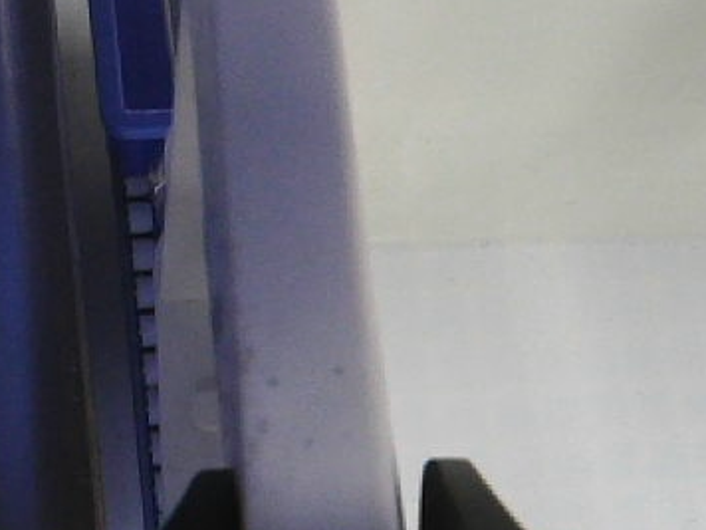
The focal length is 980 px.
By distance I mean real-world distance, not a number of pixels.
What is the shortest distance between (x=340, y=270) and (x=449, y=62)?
0.524 ft

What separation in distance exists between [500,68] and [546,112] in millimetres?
26

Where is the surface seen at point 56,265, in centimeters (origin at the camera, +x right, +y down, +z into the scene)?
(-10.6, 0.0, 34.8)

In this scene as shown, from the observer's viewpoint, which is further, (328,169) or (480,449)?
(480,449)

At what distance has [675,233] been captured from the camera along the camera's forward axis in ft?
1.188

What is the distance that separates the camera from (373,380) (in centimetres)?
10.0

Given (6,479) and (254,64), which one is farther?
(6,479)

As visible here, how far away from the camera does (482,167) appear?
29.7cm

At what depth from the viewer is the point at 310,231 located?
0.105 metres

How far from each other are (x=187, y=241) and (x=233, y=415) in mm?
74

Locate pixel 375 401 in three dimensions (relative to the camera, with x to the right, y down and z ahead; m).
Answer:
(0.002, 0.014, 0.100)

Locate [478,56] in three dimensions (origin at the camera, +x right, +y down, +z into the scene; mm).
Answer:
(32, -54, 255)

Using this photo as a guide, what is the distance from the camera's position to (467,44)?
25.0 cm

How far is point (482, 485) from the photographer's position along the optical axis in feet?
0.359

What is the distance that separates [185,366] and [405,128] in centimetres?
10.5

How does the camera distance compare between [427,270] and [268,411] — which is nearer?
[268,411]

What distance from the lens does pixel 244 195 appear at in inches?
4.19

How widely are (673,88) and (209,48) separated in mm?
202

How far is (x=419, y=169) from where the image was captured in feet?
0.968

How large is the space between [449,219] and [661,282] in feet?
0.306

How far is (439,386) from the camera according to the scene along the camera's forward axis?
331mm
